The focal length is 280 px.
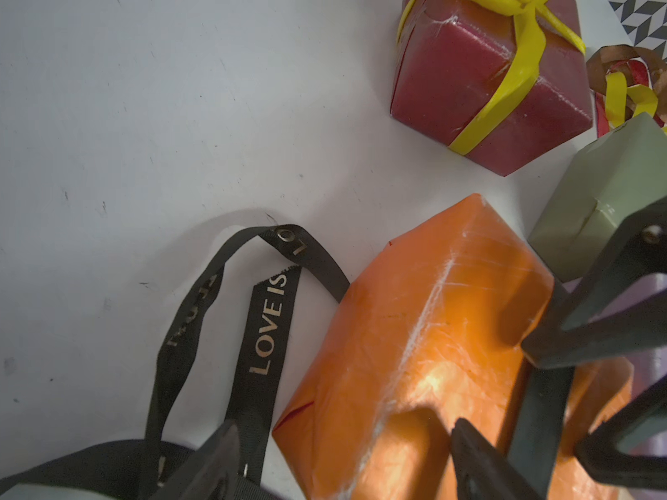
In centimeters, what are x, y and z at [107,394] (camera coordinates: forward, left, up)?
(12.5, 10.6, -6.4)

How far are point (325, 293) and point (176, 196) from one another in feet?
0.346

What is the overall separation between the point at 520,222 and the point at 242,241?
0.845ft

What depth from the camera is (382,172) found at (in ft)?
0.745

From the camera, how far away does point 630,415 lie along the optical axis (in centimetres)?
10.6

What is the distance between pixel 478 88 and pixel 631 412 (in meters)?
0.190

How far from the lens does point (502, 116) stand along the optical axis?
21.7 cm

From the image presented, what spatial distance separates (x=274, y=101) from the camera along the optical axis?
208 mm

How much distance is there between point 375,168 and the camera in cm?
22.6

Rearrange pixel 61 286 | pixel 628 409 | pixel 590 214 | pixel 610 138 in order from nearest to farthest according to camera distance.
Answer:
pixel 628 409
pixel 61 286
pixel 590 214
pixel 610 138

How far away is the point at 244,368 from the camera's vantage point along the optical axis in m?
0.149

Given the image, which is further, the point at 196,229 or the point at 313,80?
the point at 313,80

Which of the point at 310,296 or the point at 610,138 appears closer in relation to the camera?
the point at 310,296

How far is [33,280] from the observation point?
127mm

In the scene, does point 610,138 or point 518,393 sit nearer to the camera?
point 518,393

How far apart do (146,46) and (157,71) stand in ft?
0.058

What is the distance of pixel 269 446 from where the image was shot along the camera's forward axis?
0.144 meters

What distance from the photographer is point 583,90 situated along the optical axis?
0.714 ft

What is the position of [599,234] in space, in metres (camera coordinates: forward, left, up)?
(0.225, -0.207, 0.011)

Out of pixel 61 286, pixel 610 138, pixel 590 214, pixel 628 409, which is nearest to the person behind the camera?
pixel 628 409

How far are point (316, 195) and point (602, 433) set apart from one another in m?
0.178

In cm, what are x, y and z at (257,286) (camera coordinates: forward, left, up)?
(16.4, 4.5, -2.1)

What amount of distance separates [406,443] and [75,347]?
150mm
